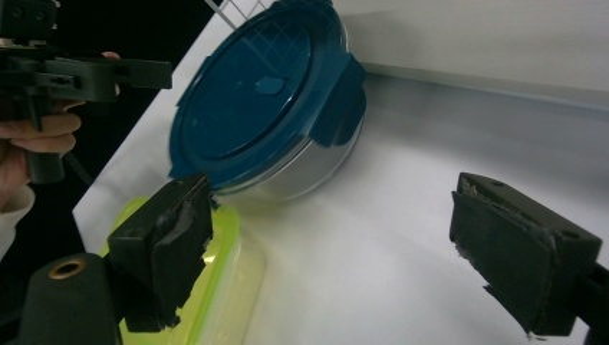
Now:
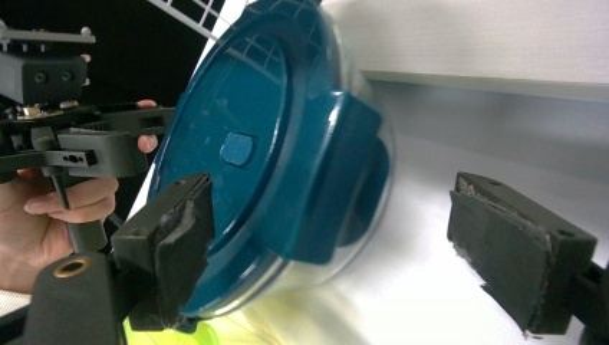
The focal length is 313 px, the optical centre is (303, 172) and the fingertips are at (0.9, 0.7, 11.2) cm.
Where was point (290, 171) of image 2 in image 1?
[311, 94]
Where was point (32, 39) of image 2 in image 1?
out of view
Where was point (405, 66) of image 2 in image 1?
[378, 60]
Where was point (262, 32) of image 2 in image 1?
[291, 20]
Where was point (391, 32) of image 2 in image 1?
[368, 38]
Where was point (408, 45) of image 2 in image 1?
[380, 47]
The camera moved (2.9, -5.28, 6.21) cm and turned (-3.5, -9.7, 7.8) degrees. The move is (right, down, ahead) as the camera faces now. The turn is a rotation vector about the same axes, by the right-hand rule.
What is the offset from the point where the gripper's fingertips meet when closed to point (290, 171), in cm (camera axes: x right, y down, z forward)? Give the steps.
Match in image 1: (311, 94)
Lens distortion: small
Without the rotation = (311, 94) rotated by (3.5, 9.7, -7.8) degrees = (353, 68)
Shift in y = 68 - 171 = -103 px
Pixels from centre = 68 - 172 = -104 px
Depth = (focal length * move down - pixels from centre * move ahead) / shift = (313 * (-5.28) - (-104) * 6.21) / (-103) = (-1652.64 - (-645.84)) / (-103) = -1006.8 / (-103) = 9.8 cm
Right of the camera = (x - centre x) * depth / focal length = (290 - 303) * 9.8 / 313 = -0.4 cm
Down from the camera = (y - centre y) * depth / focal length = (171 - 172) * 9.8 / 313 = 0.0 cm
From the fingertips = (right, down, depth) - fingertips = (-0.4, 0.0, 9.8) - (0.9, 0.7, 11.2) = (-1.3, -0.7, -1.4) cm
Between the fingers? maybe
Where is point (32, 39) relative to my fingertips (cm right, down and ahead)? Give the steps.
Match in image 1: out of view, so can't triangulate
Estimated depth ≈ 19.4 cm
Right of the camera ≈ -17.0 cm
Down from the camera ≈ -8.3 cm
From the fingertips = (right, down, depth) - fingertips = (-17.0, -8.3, 19.4) - (0.9, 0.7, 11.2) = (-17.9, -9.0, 8.2) cm
Between the fingers? no
